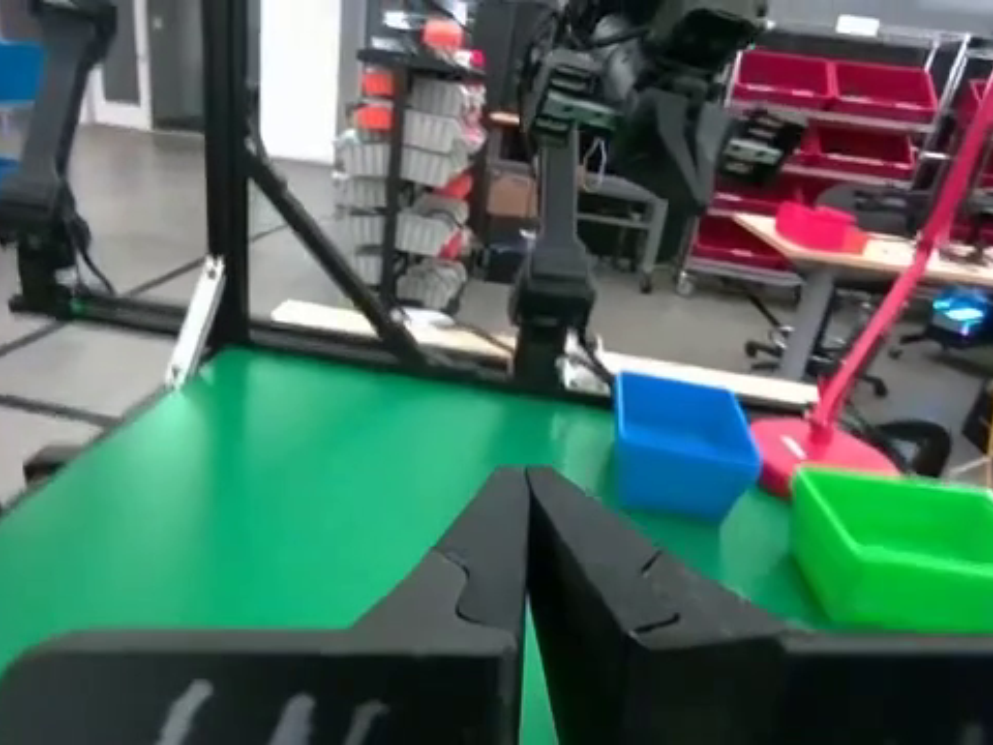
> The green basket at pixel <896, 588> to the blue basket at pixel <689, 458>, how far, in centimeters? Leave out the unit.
16.0
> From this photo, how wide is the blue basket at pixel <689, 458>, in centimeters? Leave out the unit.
11.4
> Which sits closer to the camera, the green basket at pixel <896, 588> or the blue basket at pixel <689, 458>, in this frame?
green basket
